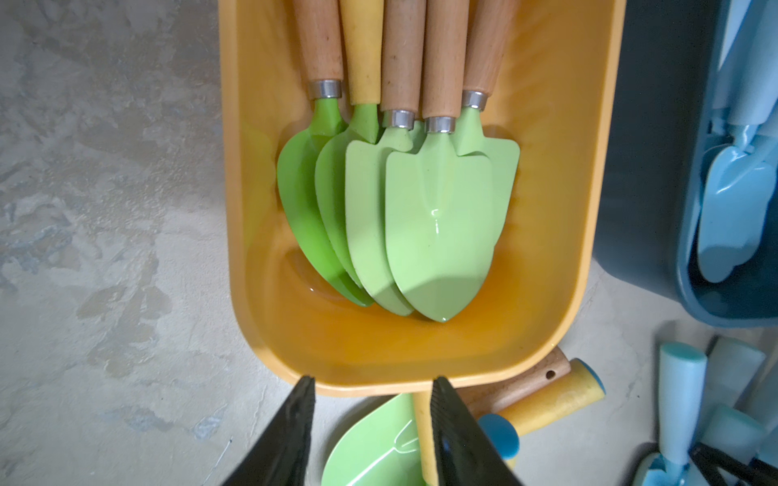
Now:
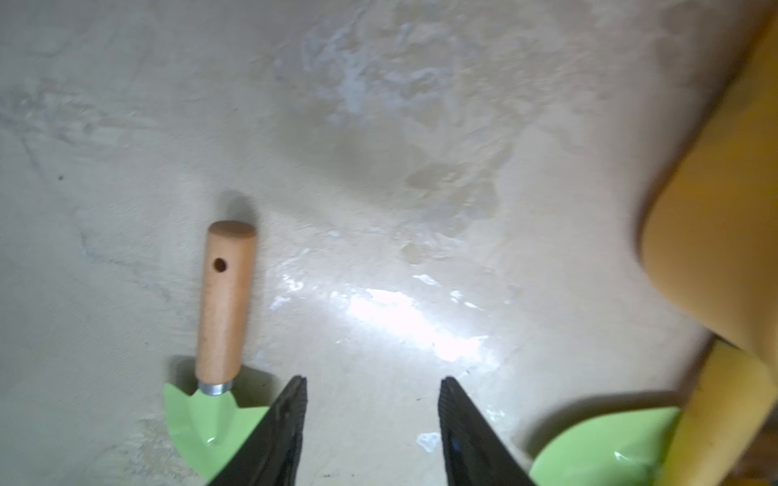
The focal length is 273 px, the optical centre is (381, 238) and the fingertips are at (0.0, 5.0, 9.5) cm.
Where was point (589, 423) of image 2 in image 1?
[357, 425]
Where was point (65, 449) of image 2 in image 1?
out of view
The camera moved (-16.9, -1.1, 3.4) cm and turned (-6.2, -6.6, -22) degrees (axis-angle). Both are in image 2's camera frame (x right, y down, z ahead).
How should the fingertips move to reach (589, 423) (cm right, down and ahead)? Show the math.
Match in image 1: (357, 425)
Lens distortion: small
Corrected for the turn = (357, 425) rotated by (6.2, 6.6, 22) degrees = (331, 368)
Shift in x = 331 - 589 = -258 px
Pixels from centre = 331 - 381 = -50 px
Depth = (focal length * move right - pixels from centre * move ahead) / shift = (273 * (-16.9) - (-50) * 3.4) / (-258) = (-4613.7 - (-170)) / (-258) = -4443.7 / (-258) = 17.2 cm
Right of the camera ≈ 13.2 cm
Down from the camera ≈ 11.0 cm
From the fingertips = (right, down, depth) - fingertips = (13.2, 11.0, 17.2) - (0.0, 5.0, 9.5) = (13.2, 6.0, 7.7) cm
Between the fingers? no
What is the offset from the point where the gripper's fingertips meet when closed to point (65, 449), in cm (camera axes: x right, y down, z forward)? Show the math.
Match in image 1: out of view, so can't triangulate
Estimated depth ≈ 18.9 cm
Right of the camera ≈ -22.1 cm
Down from the camera ≈ 13.8 cm
From the fingertips = (right, down, depth) - fingertips = (-22.1, 13.8, 18.9) - (0.0, 5.0, 9.5) = (-22.1, 8.8, 9.4) cm
Between the fingers? no
